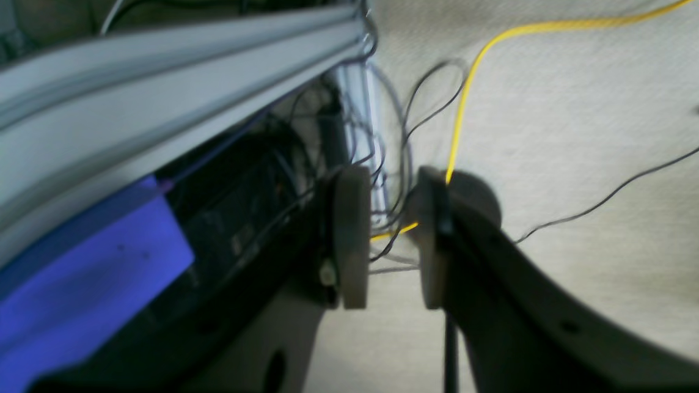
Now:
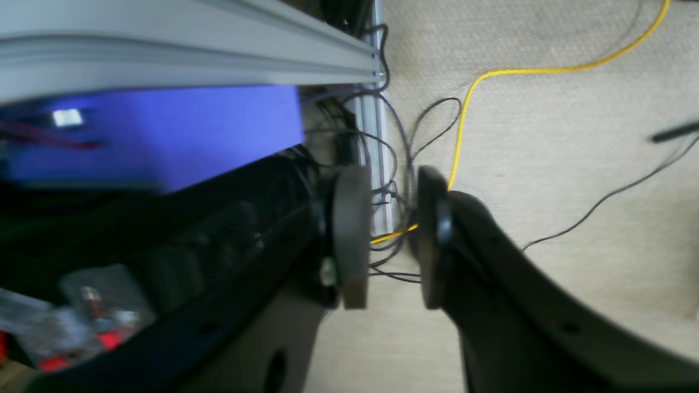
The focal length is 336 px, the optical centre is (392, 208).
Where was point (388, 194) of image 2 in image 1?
[383, 175]
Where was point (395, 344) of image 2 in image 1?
[392, 315]
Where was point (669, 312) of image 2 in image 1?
[682, 296]
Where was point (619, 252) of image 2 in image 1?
[637, 237]
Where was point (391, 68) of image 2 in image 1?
[380, 23]
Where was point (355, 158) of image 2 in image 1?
[341, 137]
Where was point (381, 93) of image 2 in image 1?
[369, 59]
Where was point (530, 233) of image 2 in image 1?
[538, 217]
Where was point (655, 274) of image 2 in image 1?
[673, 259]
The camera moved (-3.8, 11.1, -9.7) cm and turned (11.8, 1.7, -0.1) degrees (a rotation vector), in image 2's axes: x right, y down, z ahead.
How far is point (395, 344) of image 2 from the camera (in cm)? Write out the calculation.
In image 1: (392, 315)
Lens distortion: small
Without the rotation = (392, 315) rotated by (-11.8, -1.7, 0.1) degrees = (381, 398)
Disparity in y = 398 - 344 = 54 px
Pixels from centre = 398 - 208 = 190 px
Depth = (focal length × move down - pixels from centre × move ahead) / disparity = (336 × 11.1 - 190 × (-9.7)) / 54 = (3729.6 - (-1843)) / 54 = 5572.6 / 54 = 103.2 cm
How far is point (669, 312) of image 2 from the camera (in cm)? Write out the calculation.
In image 1: (682, 296)
Lens distortion: small
Without the rotation = (682, 296) rotated by (-11.8, -1.7, 0.1) degrees = (687, 372)
Disparity in y = 372 - 312 = 60 px
Pixels from centre = 372 - 208 = 164 px
Depth = (focal length × move down - pixels from centre × move ahead) / disparity = (336 × 11.1 - 164 × (-9.7)) / 60 = (3729.6 - (-1590.8)) / 60 = 5320.4 / 60 = 88.7 cm
